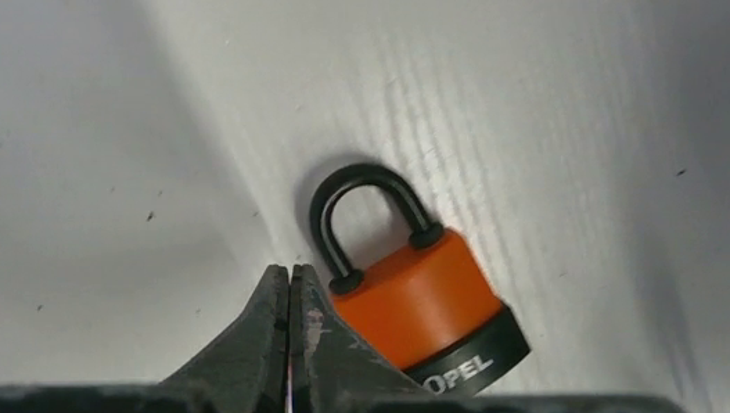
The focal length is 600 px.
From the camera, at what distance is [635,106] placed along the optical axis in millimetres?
186

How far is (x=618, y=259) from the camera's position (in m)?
0.198

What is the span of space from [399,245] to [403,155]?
2.7 cm

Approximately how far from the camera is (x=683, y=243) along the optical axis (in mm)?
201

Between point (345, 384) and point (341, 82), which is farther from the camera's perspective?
point (341, 82)

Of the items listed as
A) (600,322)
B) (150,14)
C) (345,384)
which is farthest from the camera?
(600,322)

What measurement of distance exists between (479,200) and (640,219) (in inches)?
2.09

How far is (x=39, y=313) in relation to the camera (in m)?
0.164

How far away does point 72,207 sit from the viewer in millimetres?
159

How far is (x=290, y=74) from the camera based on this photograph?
163 mm

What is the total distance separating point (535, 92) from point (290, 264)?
0.285 ft

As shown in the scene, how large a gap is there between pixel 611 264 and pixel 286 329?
132mm

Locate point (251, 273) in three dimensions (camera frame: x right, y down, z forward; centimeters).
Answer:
(-3.4, 2.0, 17.4)

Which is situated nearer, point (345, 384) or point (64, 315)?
point (345, 384)

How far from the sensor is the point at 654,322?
20.6 cm

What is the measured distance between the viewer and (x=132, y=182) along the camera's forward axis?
0.527 feet

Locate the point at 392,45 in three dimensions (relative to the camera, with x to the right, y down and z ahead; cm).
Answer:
(0.7, -4.5, 16.7)

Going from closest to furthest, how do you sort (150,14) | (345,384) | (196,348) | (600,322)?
(345,384)
(150,14)
(196,348)
(600,322)

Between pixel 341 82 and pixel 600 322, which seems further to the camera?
pixel 600 322

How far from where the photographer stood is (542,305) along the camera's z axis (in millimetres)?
196

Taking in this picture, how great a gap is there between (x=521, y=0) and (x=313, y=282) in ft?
0.329

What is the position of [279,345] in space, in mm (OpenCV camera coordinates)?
(-14, 22, 94)

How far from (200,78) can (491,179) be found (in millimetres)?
89
